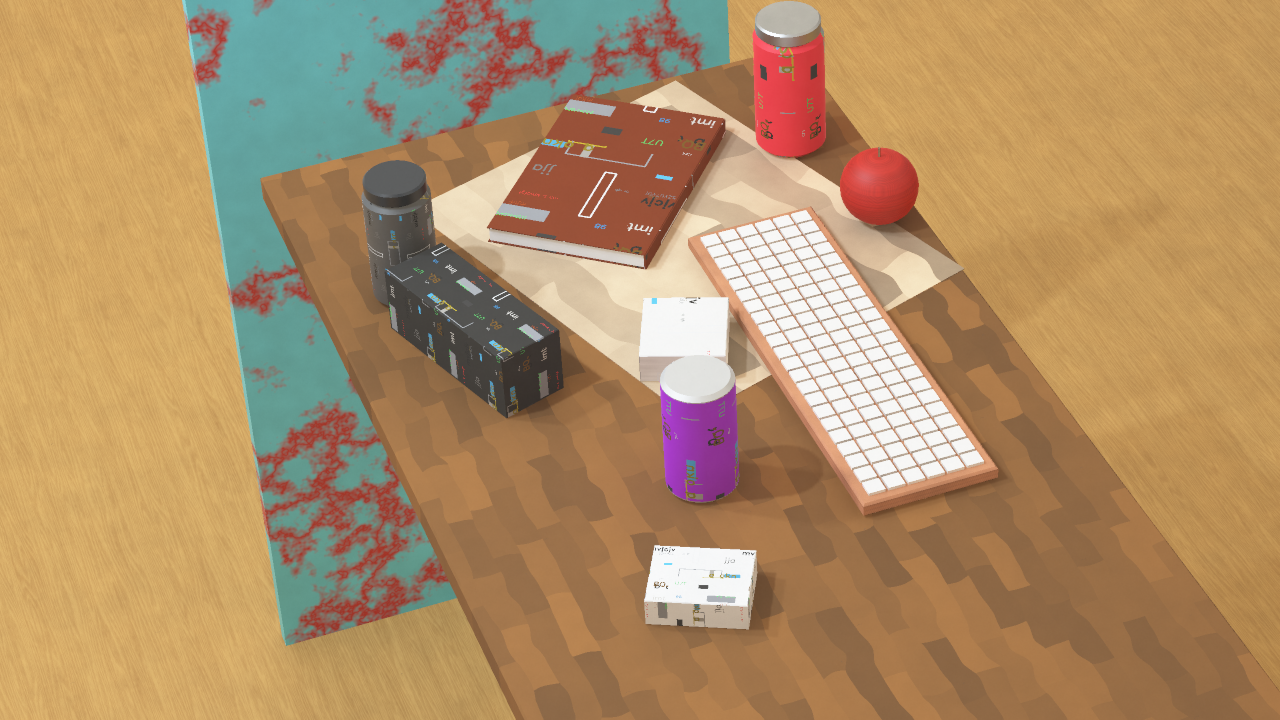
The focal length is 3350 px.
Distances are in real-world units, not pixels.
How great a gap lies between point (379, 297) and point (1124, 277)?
1657 mm

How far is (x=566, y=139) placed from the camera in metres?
3.403

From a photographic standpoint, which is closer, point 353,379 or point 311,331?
point 353,379

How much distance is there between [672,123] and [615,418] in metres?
0.451

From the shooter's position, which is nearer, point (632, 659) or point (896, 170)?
point (632, 659)

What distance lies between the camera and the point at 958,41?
5082 mm

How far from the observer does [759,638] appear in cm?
283.9

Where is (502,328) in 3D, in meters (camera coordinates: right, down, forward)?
(-0.126, -0.029, 3.079)

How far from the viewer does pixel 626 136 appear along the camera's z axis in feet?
11.160

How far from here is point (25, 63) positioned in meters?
5.161

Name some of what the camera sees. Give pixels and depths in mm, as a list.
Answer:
- keyboard (842, 361): 3099 mm
- box (682, 332): 3124 mm

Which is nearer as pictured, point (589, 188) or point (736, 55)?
point (589, 188)

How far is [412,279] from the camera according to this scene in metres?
3.144

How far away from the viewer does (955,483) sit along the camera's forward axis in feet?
9.740

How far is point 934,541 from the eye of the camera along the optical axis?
292.5 centimetres

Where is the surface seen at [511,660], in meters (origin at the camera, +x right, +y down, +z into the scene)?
(-0.109, 0.254, 2.833)

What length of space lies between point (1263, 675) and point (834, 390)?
0.504 meters

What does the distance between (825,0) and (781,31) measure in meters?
1.910
